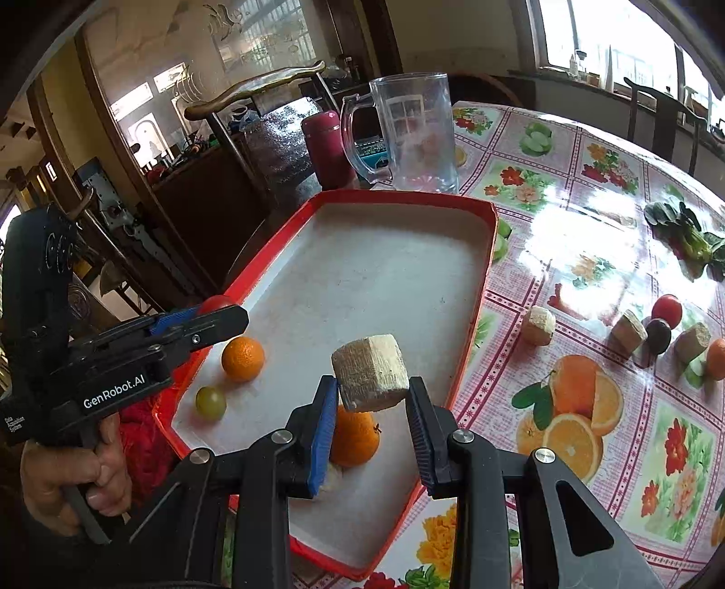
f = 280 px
depth reading for the tray at (385, 254): 10 inches
farther of the maroon flask at (325, 150) and the green-yellow grape-like fruit at (211, 402): the maroon flask
the point at (224, 375) depth value: 8 inches
measured depth of the point at (582, 215): 9 inches
measured depth of the point at (231, 244): 42 inches
viewer distance to the point at (357, 391): 4 inches
the point at (379, 191) behind the point at (386, 397) (depth): 7 inches
